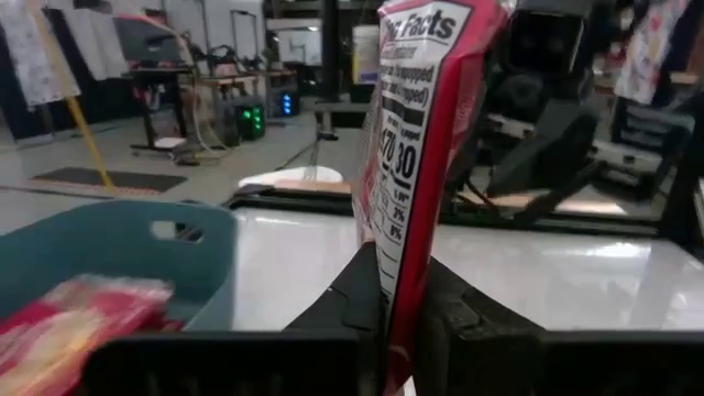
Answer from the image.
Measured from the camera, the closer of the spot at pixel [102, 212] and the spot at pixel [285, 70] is the spot at pixel [102, 212].
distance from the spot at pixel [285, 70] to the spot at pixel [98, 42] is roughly two hundred thirty-four centimetres
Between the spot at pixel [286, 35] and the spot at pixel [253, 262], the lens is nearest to the spot at pixel [253, 262].
